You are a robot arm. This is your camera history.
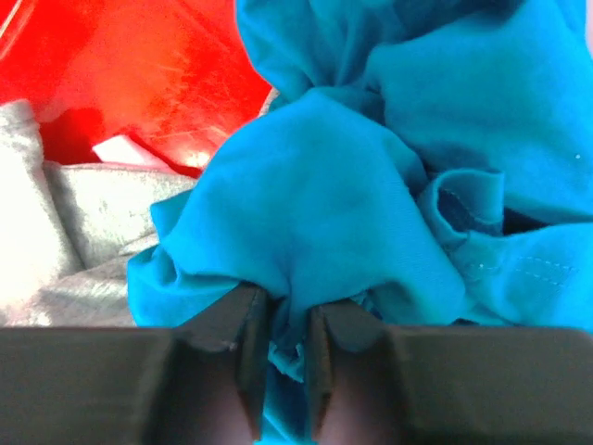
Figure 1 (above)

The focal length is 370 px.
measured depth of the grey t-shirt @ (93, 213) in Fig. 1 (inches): 6.8
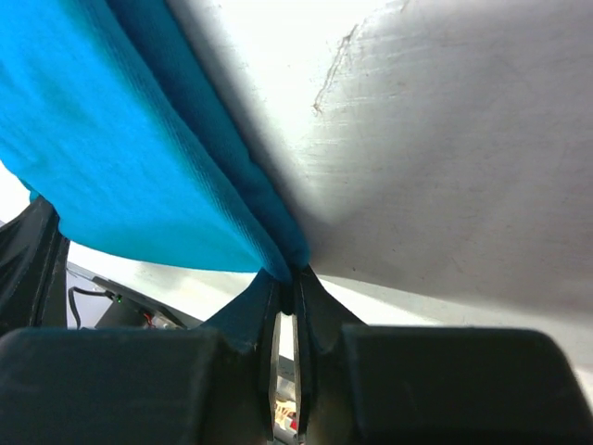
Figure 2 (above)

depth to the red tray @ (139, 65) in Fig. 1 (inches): 6.8
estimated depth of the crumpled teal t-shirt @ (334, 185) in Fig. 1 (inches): 3.8
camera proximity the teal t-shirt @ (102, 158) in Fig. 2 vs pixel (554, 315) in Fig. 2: pixel (554, 315) in Fig. 2
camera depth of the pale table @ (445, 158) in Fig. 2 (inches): 2.8
